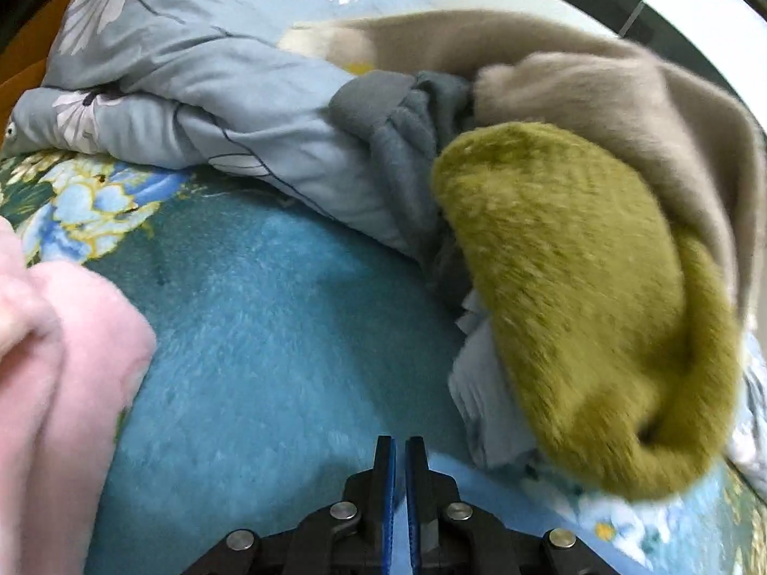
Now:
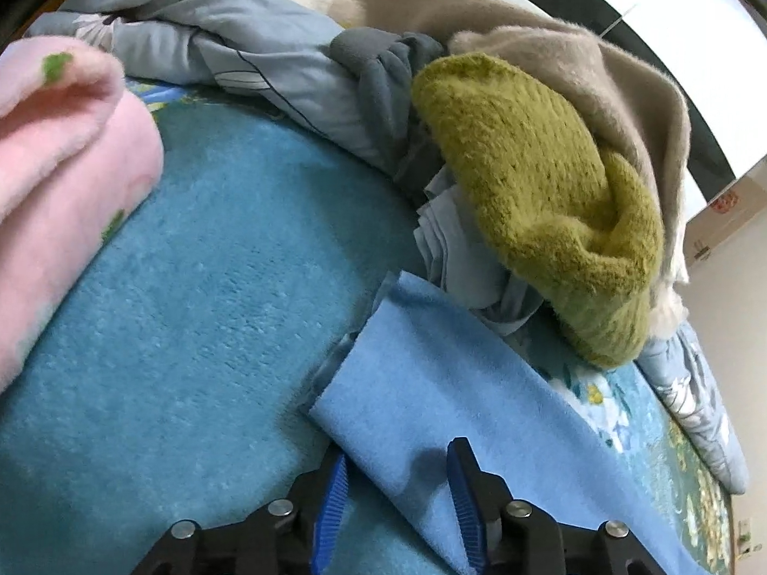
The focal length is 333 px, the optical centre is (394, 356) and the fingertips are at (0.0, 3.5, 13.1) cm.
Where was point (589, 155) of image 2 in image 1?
[665, 267]
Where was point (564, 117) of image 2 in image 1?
[635, 213]
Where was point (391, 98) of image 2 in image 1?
[413, 177]
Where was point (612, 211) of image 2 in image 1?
[685, 346]
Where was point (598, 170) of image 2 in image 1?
[671, 287]
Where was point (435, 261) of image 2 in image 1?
[472, 422]
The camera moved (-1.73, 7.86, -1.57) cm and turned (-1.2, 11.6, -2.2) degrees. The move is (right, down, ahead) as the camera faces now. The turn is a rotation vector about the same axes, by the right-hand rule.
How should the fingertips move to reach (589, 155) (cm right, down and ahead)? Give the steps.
Same point in image 1: (665, 267)
Lens distortion: too large to triangulate
Depth ≈ 14.0 cm
Right of the camera ≈ 11.1 cm
Down from the camera ≈ -11.5 cm
Offset = (right, down, depth) − fingertips = (11.1, -11.5, 14.0) − (0.0, 3.5, 13.1) = (11.1, -15.0, 0.9) cm
Between the fingers? no
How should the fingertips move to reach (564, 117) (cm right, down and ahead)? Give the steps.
Same point in image 1: (635, 213)
Lens distortion: too large to triangulate
Depth ≈ 13.6 cm
Right of the camera ≈ 9.8 cm
Down from the camera ≈ -13.8 cm
Offset = (right, down, depth) − fingertips = (9.8, -13.8, 13.6) − (0.0, 3.5, 13.1) = (9.8, -17.3, 0.5) cm
Between the fingers? no
